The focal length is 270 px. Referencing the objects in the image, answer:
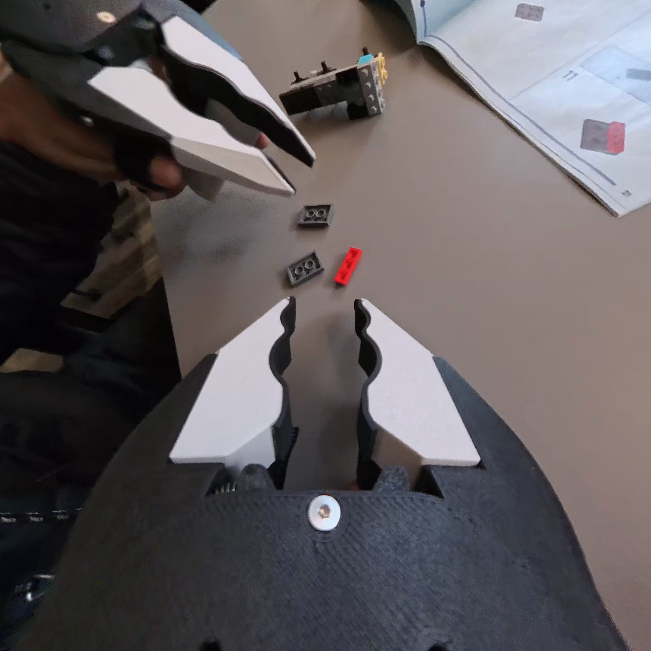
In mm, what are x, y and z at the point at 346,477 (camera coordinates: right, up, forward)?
(11, -77, 139)

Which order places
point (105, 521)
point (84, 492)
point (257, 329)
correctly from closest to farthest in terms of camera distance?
point (105, 521) → point (257, 329) → point (84, 492)

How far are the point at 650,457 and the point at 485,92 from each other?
0.21 meters

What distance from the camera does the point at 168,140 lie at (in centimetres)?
13.6

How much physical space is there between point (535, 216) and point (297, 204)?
0.15 metres

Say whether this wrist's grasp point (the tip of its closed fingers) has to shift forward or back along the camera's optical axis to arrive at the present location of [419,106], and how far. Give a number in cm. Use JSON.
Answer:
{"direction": "forward", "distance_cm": 4.0}

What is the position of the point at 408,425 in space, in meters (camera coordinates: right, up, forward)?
(0.022, -0.026, 0.071)

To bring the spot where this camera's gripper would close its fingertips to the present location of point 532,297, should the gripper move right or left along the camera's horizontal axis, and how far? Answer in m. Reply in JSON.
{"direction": "right", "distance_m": 0.101}

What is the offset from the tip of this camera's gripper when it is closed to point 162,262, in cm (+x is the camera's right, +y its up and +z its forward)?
(-14.8, 4.3, 9.7)

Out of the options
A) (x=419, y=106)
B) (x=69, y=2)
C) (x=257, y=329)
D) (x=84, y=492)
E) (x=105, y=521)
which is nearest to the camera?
(x=105, y=521)

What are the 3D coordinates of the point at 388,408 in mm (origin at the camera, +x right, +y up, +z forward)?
(18, -23, 76)

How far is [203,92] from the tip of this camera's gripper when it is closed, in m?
0.14

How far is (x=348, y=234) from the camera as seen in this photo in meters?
0.18

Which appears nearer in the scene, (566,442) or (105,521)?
(105,521)

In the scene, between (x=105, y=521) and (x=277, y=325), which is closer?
(x=105, y=521)

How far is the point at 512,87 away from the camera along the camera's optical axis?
0.17m

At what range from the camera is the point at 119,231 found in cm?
186.5

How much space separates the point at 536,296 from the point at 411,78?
18.8 centimetres

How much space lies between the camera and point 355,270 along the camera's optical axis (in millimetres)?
173

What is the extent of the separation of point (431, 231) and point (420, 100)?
109 millimetres

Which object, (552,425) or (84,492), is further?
(84,492)

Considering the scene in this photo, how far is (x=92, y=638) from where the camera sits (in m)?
0.04

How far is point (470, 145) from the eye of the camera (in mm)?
168

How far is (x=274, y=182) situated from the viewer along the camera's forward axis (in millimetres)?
157

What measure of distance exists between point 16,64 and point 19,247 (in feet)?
0.54

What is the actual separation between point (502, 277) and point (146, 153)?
20.3 centimetres

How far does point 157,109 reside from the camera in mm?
135
